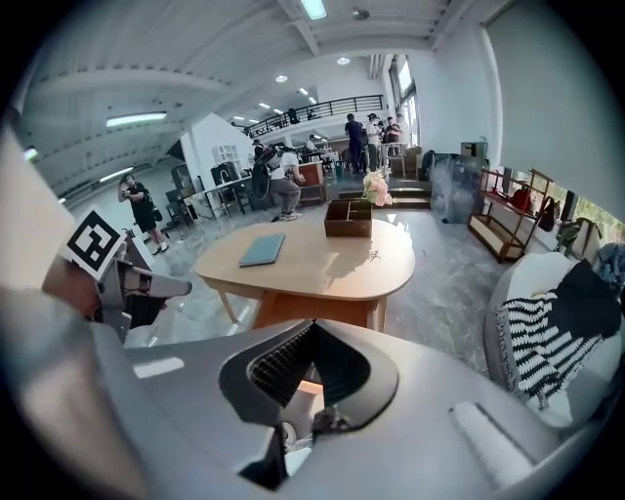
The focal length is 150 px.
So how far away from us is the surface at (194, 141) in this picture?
9 feet
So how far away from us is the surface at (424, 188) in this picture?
6 feet
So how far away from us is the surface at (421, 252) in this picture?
4 feet
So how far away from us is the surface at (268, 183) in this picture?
6 feet
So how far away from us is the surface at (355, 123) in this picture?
10 feet
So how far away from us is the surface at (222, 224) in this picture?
9 feet
